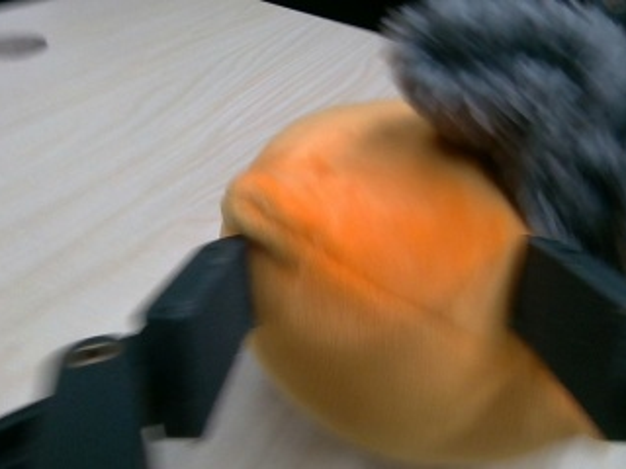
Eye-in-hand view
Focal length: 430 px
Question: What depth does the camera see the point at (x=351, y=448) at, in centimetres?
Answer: 15.7

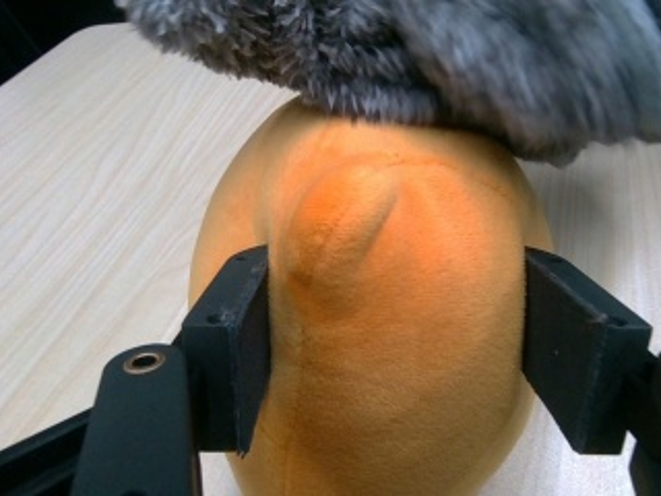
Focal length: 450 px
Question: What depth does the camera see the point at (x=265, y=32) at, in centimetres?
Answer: 10.0

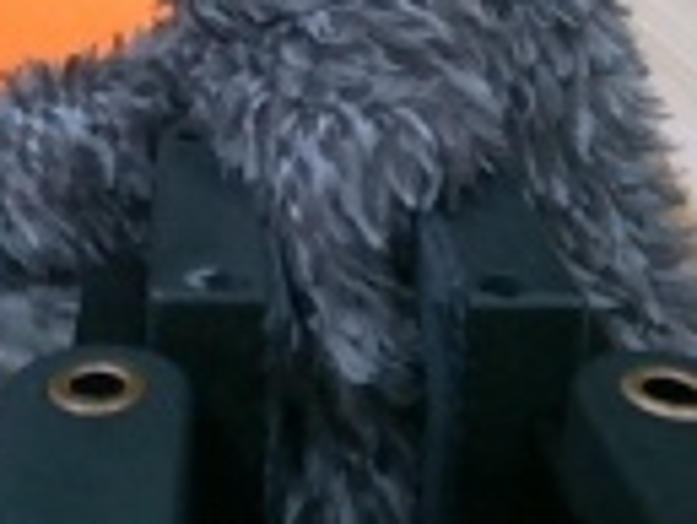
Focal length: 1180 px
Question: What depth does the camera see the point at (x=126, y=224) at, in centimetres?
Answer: 9.3

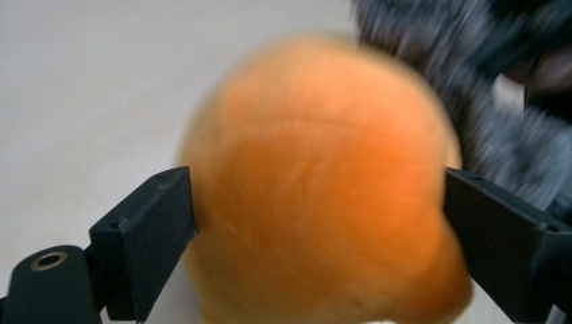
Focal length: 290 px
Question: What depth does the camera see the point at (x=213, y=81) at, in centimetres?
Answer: 24.3

